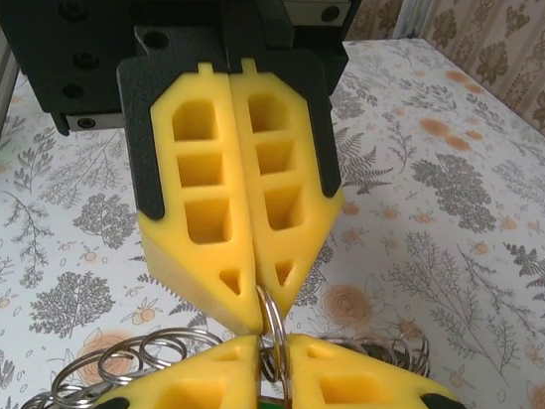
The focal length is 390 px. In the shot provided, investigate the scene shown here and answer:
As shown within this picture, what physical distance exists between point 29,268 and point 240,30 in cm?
31.7

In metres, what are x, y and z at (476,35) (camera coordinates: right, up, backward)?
(0.361, 0.300, -0.684)

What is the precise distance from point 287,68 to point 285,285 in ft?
0.19

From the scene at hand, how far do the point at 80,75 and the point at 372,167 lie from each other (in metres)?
0.40

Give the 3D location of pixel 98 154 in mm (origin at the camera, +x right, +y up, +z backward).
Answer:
(-198, 57, -437)

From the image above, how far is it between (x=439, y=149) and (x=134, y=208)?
38.2 centimetres

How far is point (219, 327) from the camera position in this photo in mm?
308

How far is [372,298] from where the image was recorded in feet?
1.12

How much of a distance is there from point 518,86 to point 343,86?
11.24 inches

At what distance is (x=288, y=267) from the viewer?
0.318 ft

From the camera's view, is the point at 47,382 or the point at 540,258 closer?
the point at 47,382

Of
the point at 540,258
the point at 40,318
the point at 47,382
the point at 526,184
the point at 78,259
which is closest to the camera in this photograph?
the point at 47,382

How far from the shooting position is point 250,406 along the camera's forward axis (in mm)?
62

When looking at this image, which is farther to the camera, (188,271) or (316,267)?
(316,267)

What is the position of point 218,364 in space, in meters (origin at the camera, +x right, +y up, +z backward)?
(-0.010, -0.031, -0.074)

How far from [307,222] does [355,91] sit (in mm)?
535

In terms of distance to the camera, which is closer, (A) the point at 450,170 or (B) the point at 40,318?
(B) the point at 40,318

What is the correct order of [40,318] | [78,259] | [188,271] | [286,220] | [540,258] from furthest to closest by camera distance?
[540,258] → [78,259] → [40,318] → [286,220] → [188,271]

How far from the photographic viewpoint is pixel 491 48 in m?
0.66

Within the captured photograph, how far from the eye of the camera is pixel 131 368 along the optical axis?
278 millimetres

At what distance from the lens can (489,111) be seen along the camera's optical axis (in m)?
0.59

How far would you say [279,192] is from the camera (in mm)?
99

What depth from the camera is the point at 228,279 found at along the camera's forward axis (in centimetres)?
9.2
